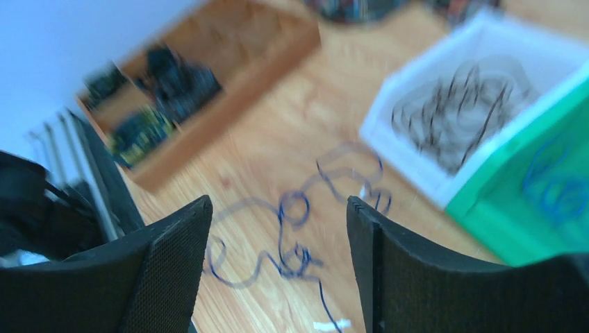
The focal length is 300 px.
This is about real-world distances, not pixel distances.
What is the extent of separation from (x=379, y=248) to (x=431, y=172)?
212mm

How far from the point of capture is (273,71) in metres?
0.441

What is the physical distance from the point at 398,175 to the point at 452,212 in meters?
0.079

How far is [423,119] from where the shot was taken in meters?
0.349

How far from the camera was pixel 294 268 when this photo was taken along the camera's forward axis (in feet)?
1.012

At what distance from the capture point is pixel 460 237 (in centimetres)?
28.3

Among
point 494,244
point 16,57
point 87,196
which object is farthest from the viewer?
point 16,57

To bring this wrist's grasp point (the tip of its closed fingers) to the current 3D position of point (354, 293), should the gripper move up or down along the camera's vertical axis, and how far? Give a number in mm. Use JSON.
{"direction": "down", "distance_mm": 103}

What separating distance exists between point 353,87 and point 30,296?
412 millimetres

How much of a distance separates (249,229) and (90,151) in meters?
0.369

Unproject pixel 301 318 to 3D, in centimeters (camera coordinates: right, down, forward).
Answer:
(0.9, 14.6, 28.2)

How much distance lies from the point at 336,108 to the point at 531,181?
229 mm

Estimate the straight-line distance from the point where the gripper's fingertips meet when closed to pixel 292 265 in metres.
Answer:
0.183

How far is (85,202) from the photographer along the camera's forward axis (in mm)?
416

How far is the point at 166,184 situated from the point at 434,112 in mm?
359

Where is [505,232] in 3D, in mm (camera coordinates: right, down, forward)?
(170, 53, 235)

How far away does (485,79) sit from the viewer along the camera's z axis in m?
0.336

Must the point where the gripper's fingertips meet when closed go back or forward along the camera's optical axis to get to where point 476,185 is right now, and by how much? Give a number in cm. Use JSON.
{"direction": "forward", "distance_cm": 9.8}

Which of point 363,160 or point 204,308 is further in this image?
point 363,160

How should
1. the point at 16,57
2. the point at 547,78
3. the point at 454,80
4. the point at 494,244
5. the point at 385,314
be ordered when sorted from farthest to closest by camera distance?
1. the point at 16,57
2. the point at 454,80
3. the point at 547,78
4. the point at 494,244
5. the point at 385,314

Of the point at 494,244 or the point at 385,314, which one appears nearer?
the point at 385,314

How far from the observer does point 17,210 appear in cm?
29.1

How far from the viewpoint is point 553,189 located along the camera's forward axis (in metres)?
0.280

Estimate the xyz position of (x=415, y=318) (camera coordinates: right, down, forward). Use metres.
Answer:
(0.029, 0.036, 0.069)

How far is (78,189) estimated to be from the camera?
0.448 metres

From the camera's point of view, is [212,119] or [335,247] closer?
[335,247]

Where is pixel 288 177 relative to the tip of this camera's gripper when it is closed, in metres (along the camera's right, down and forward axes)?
(0.002, -0.004, 0.219)
